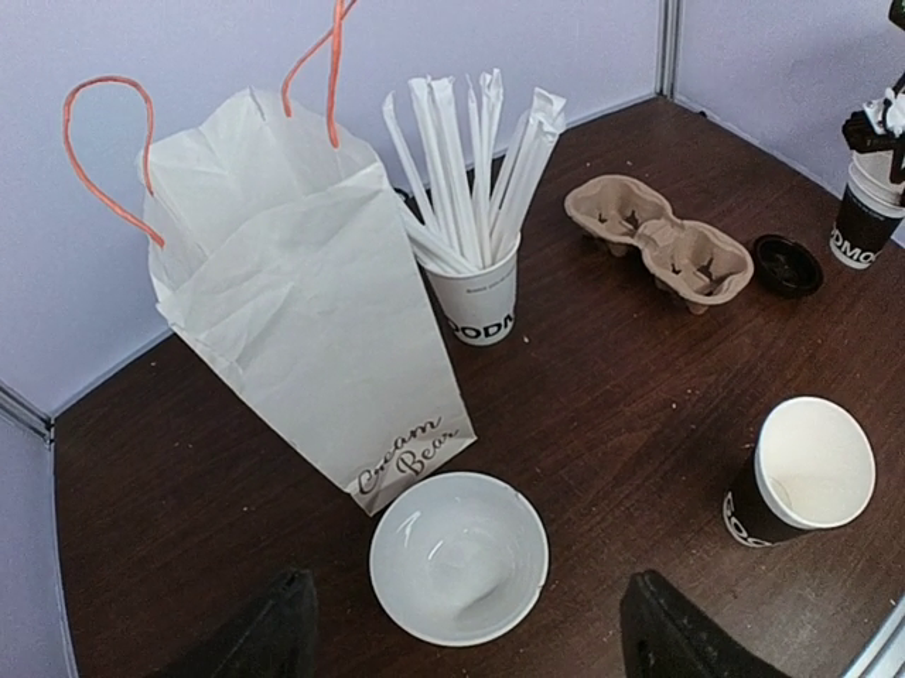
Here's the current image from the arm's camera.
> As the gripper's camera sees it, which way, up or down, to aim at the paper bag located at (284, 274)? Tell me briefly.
Needs to go up.
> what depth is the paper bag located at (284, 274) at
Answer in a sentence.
The depth is 19.8 centimetres.
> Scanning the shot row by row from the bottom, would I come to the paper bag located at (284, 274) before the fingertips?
No.
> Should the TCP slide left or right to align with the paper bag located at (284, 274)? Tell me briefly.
Looks like left.
